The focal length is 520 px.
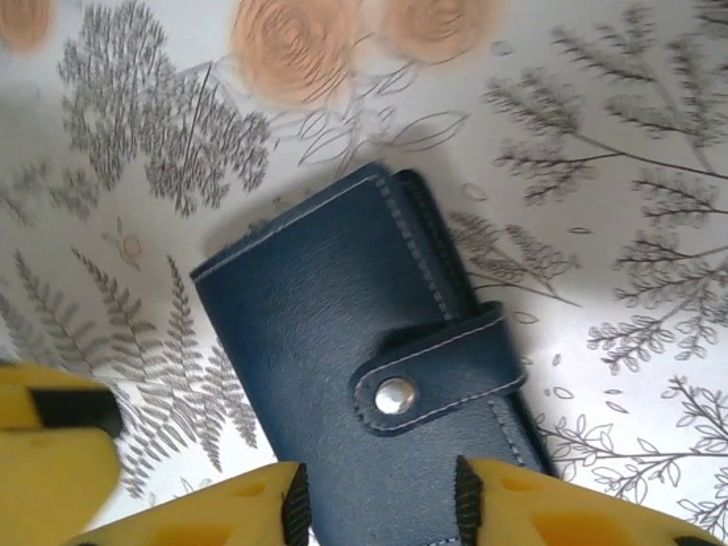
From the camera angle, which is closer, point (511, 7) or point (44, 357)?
point (511, 7)

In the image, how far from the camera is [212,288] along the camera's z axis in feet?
0.501

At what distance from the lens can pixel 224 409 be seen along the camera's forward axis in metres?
0.180

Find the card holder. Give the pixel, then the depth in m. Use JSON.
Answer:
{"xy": [348, 354], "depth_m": 0.140}

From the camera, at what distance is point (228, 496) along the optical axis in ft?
0.246

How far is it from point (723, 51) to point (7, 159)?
0.229 metres

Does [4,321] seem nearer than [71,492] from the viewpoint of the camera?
No

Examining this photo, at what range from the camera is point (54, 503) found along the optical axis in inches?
4.27

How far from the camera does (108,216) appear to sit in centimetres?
18.3

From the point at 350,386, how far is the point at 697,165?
0.328 feet

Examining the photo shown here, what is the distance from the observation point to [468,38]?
13.4 cm

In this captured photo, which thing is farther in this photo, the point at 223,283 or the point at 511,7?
the point at 223,283

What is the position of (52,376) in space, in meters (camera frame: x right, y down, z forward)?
(-0.090, 0.030, 0.148)

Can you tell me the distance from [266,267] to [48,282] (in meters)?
0.109

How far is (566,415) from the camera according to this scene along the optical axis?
14.0cm

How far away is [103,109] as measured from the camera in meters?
0.176

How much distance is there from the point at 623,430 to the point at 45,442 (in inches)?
5.60

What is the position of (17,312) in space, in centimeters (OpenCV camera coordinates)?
(-13.8, 1.6, 20.6)
